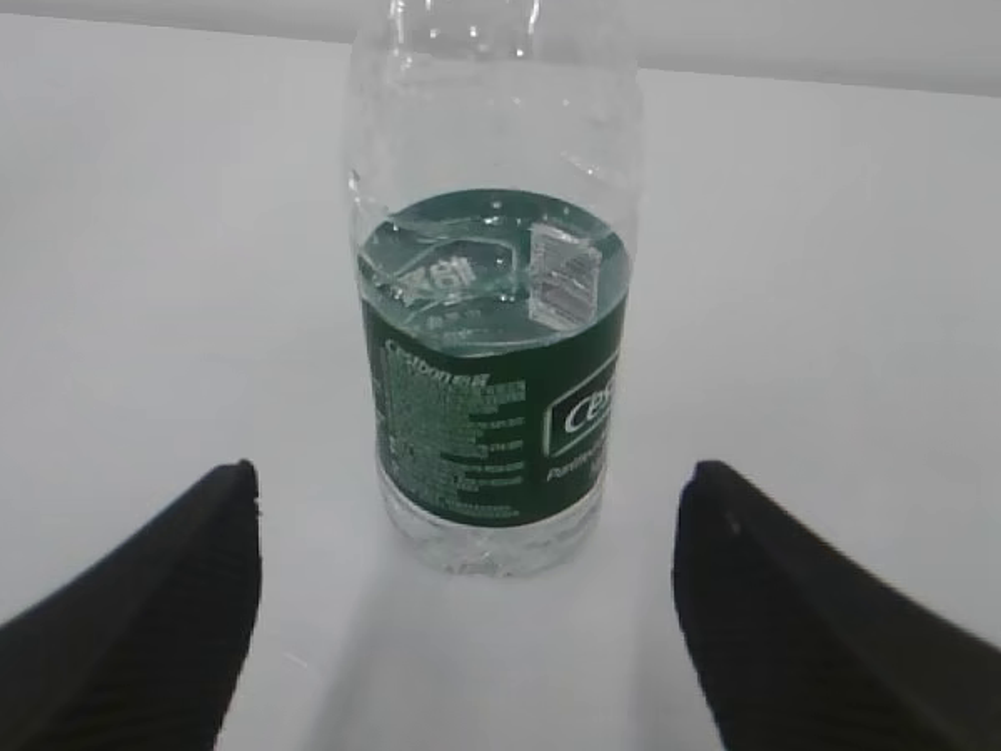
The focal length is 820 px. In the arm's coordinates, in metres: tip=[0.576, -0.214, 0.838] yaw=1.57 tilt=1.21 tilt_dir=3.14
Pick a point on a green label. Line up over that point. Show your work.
Green label: at (491, 441)
Going straight down, the gripper lands at: (457, 709)
Offset right in the picture ≈ 0.006 m
Offset up in the picture ≈ 0.033 m
Picture right, in the arm's axes = (cos(yaw), sin(yaw)) = (cos(1.57), sin(1.57)) = (0.001, 1.000)
Picture up, in the arm's axes = (-sin(yaw), cos(yaw)) = (-1.000, 0.001)
Move = offset right × picture right + offset up × picture up = 0.006 × (0.001, 1.000) + 0.033 × (-1.000, 0.001) = (-0.033, 0.006) m
Goal = tip + move = (0.576, -0.214) + (-0.033, 0.006) = (0.543, -0.208) m
Length of the move = √((-0.033)² + 0.006²) = 0.034 m
Lined up before the move (within 0.02 m)? 0.034 ≥ 0.02, so no
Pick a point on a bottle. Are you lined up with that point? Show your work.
Bottle: at (494, 107)
Going straight down, the gripper lands at: (457, 709)
Offset right in the picture ≈ 0.021 m
Offset up in the picture ≈ 0.292 m
Picture right, in the arm's axes = (cos(yaw), sin(yaw)) = (cos(1.57), sin(1.57)) = (0.001, 1.000)
Picture up, in the arm's axes = (-sin(yaw), cos(yaw)) = (-1.000, 0.001)
Move = offset right × picture right + offset up × picture up = 0.021 × (0.001, 1.000) + 0.292 × (-1.000, 0.001) = (-0.292, 0.021) m
Goal = tip + move = (0.576, -0.214) + (-0.292, 0.021) = (0.284, -0.193) m
Length of the move = √((-0.292)² + 0.021²) = 0.293 m
Lined up (within 0.02 m)? 0.293 ≥ 0.02, so no
